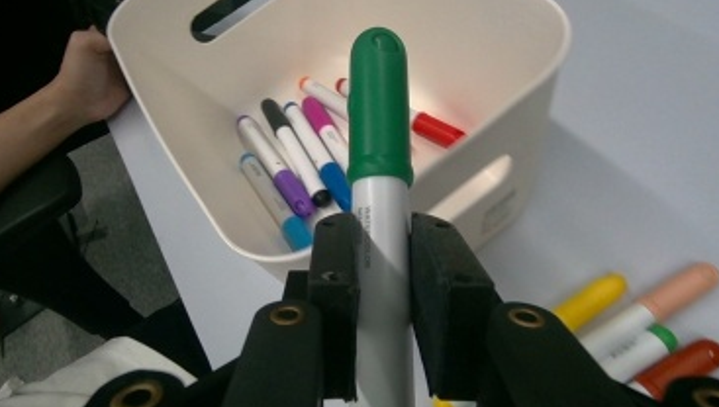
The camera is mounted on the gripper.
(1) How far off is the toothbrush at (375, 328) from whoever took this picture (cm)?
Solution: I can't find the toothbrush in this picture.
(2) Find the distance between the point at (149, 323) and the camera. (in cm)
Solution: Somewhere near 45.2 cm.
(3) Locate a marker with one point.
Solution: (379, 157)
